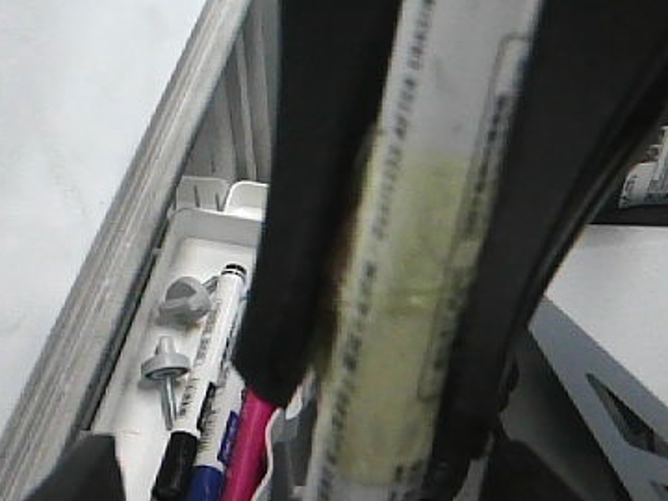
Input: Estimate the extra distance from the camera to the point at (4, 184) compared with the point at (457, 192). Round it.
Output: Close to 19 cm.
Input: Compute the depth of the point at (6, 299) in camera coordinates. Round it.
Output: The depth is 28 cm.
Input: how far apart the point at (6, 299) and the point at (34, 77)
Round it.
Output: They're about 9 cm apart.
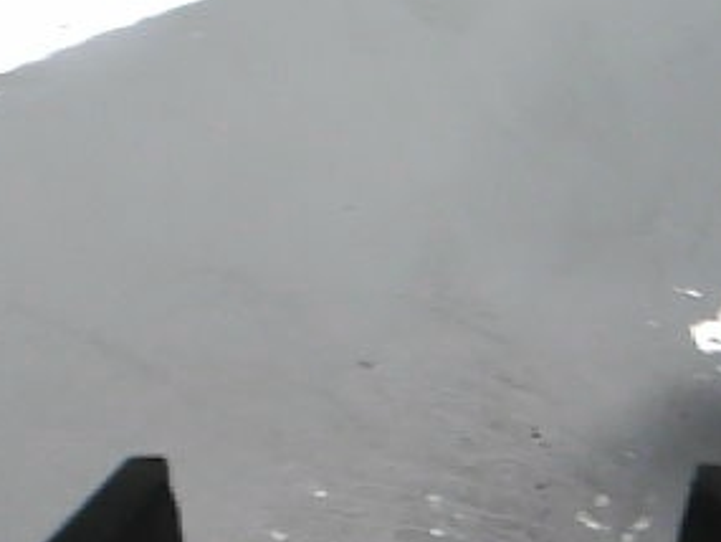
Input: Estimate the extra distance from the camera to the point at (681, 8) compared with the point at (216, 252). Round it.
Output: Close to 10 cm.
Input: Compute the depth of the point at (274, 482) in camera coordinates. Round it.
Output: The depth is 29 cm.
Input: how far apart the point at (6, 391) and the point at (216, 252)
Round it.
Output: They're about 6 cm apart.
